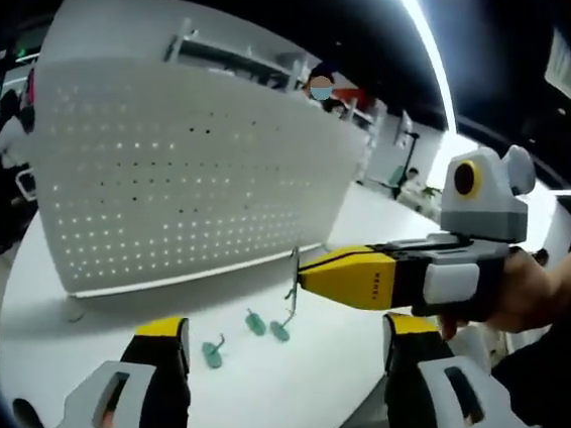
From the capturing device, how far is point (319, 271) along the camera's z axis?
10.6 cm

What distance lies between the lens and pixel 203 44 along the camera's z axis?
60.73 inches

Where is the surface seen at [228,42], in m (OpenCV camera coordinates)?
(-0.752, -2.287, 2.117)

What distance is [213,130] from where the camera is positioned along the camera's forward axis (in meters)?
0.291

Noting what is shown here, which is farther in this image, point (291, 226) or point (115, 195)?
point (291, 226)

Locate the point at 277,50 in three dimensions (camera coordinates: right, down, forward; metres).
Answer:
(-0.111, -2.509, 2.610)

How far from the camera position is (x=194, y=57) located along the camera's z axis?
1870 mm

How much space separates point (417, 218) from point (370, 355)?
1500 mm

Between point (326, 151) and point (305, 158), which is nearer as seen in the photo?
point (305, 158)

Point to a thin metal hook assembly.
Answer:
(297, 266)

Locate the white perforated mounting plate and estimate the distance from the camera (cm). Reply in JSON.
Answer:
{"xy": [180, 173], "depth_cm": 28.8}

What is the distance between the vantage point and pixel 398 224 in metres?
1.172

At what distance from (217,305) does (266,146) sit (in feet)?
0.988

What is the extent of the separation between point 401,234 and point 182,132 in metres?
1.078

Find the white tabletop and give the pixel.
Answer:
(260, 405)

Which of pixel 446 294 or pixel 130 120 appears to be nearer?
pixel 446 294

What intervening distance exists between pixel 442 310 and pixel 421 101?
5.275 metres

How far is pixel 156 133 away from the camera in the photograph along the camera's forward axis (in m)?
0.237

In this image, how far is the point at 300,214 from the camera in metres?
0.529

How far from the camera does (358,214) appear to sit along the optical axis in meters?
1.109
